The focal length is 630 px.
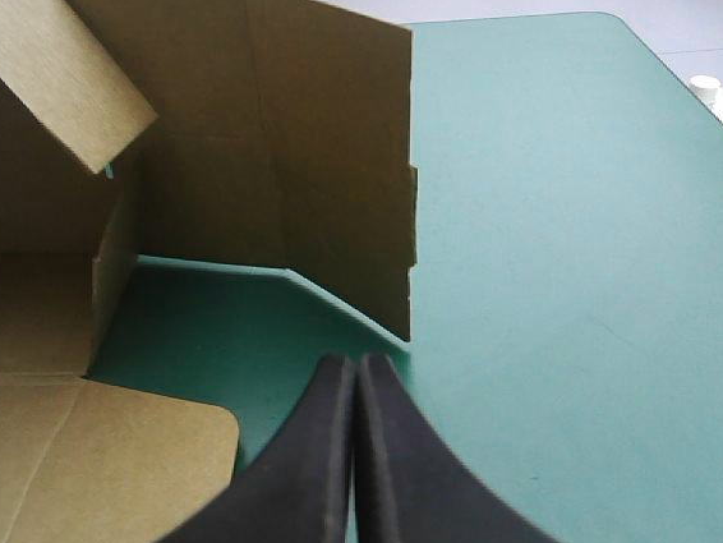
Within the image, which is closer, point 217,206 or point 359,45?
point 359,45

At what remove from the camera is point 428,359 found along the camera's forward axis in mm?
350

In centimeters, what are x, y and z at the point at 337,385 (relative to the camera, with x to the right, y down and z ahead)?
(-0.4, 1.9, 10.5)

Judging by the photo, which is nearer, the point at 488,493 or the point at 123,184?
the point at 488,493

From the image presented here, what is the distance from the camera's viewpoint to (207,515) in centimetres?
7.0

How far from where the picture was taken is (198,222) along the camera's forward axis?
38.9 cm

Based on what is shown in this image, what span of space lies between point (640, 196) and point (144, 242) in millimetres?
343

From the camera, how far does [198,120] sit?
33.6cm

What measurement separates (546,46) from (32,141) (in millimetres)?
506

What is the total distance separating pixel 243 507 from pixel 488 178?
43.0 cm

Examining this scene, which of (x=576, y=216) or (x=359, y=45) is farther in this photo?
(x=576, y=216)

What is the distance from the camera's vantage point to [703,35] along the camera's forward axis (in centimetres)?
198.5

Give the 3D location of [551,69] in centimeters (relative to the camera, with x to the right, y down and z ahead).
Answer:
(18.3, -19.6, 60.8)

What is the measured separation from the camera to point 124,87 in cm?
31.3

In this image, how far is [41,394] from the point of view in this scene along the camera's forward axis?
0.338m

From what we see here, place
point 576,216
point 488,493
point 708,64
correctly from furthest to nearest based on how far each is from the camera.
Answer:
point 708,64, point 576,216, point 488,493

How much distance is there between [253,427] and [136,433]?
0.190 ft

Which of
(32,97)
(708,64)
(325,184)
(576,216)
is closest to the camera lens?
(32,97)

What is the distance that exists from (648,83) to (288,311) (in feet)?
1.354

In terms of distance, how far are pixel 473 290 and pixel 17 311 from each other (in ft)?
0.911

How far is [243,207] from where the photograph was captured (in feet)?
1.232

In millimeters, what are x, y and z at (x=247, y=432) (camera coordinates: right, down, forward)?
(-57, 80, 320)

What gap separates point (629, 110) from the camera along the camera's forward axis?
1.781 feet
